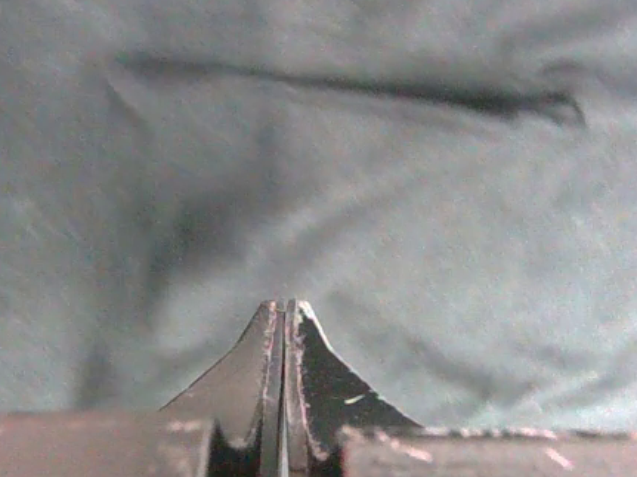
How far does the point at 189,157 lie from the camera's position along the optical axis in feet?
0.46

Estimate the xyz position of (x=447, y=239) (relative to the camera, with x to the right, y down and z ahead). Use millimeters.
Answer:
(42, 1, 192)

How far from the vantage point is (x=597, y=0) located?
0.16 m

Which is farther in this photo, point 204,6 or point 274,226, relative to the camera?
point 274,226

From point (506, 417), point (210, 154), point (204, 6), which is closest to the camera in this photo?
point (204, 6)

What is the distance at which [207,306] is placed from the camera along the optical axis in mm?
167

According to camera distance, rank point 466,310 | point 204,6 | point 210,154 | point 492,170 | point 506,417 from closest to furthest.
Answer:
1. point 204,6
2. point 210,154
3. point 492,170
4. point 466,310
5. point 506,417

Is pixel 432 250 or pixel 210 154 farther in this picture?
pixel 432 250

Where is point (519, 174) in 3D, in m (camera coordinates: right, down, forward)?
(0.064, -0.020, 0.188)

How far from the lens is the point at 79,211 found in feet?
0.45

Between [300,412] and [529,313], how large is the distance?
169 mm

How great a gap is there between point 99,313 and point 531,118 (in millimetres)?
137

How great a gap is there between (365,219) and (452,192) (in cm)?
3.0

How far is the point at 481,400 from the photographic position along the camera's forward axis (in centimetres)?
24.5

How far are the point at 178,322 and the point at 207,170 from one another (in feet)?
0.16

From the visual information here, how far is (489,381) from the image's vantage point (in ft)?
0.79

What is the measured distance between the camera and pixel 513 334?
231mm

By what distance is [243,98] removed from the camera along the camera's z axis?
0.450 ft

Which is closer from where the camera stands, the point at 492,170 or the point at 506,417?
the point at 492,170

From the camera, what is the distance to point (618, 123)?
192 millimetres

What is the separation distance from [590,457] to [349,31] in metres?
0.12

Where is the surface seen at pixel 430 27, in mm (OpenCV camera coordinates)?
(28, -52, 144)

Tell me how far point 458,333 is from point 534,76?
97mm
